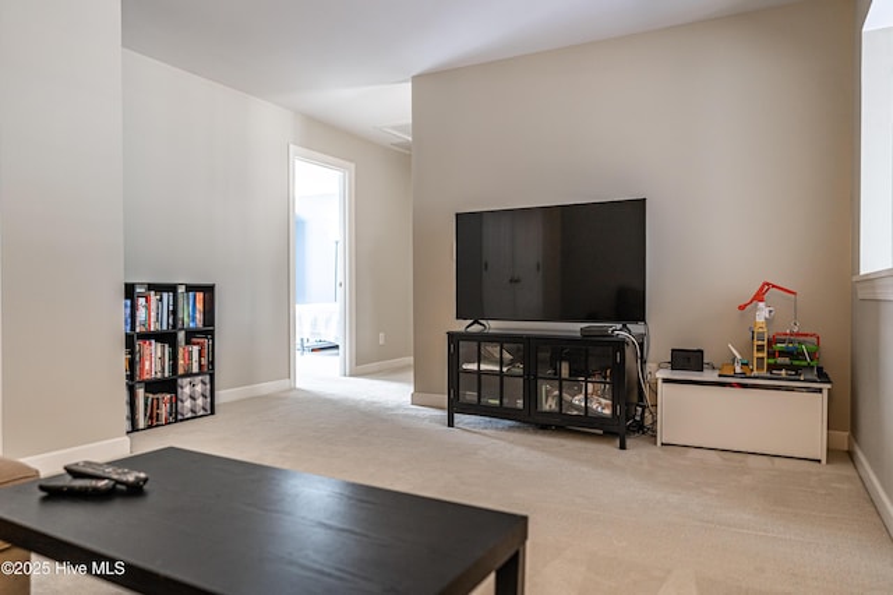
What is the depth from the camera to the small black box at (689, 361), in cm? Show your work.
Edge pixels: (669, 361), (704, 361)
Real size across the line of sight ≈ 19.5 cm
Size in pixels = 704 - 669 = 35 px
Focal length ≈ 580 px
Depth = focal length × real size / size in pixels = 580 × 19.5 / 35 = 323.1 cm
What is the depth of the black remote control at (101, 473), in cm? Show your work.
Edge pixels: (65, 465), (147, 483)
Real size across the line of sight ≈ 20.9 cm
Size in pixels = √((147 - 65)² + (483 - 465)²) = 84 px
Depth = focal length × real size / size in pixels = 580 × 20.9 / 84 = 144.3 cm
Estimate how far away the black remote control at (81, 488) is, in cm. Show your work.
Edge pixels: (38, 486), (116, 486)
Real size across the line of sight ≈ 18.3 cm
Size in pixels = 116 - 38 = 78 px
Depth = focal length × real size / size in pixels = 580 × 18.3 / 78 = 136.1 cm
